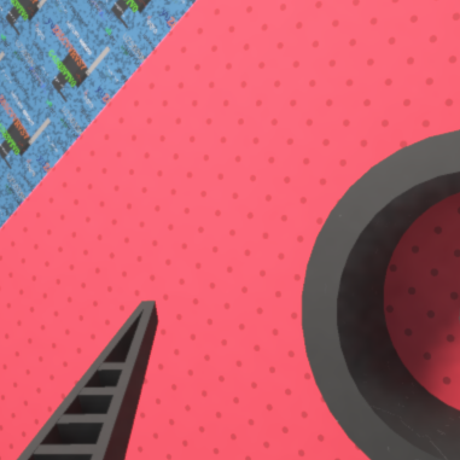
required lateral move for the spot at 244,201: left
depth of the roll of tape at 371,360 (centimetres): 19.6
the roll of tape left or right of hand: right
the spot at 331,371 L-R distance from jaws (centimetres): 0.7 right
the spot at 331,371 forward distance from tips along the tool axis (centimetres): 0.8
